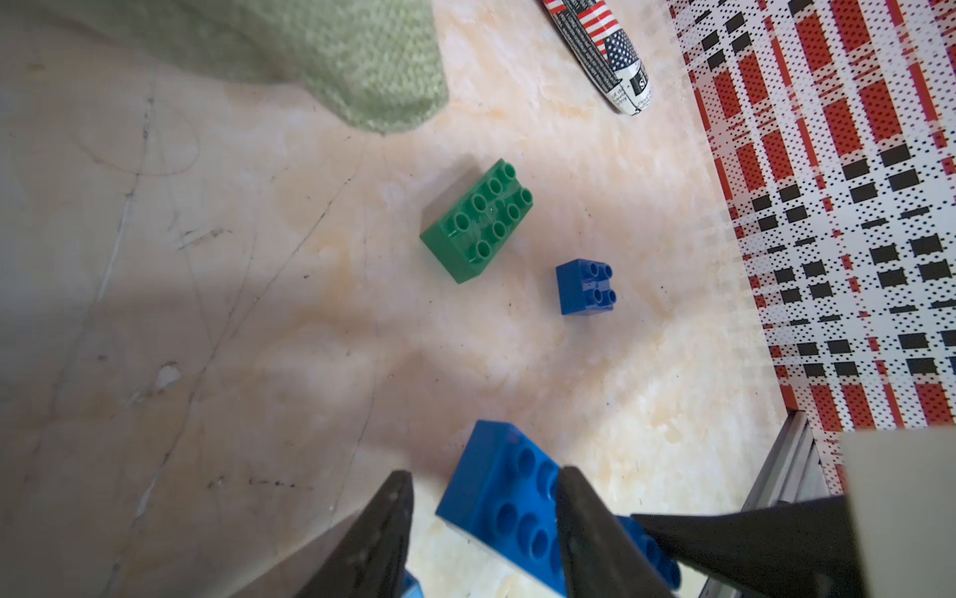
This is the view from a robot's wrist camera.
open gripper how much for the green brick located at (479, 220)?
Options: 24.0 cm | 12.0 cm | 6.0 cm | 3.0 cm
3.0 cm
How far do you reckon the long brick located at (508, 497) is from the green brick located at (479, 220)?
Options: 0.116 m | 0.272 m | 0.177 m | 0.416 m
0.116 m
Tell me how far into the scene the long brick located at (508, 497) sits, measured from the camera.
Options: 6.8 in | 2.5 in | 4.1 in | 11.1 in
4.1 in
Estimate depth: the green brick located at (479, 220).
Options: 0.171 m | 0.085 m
0.171 m
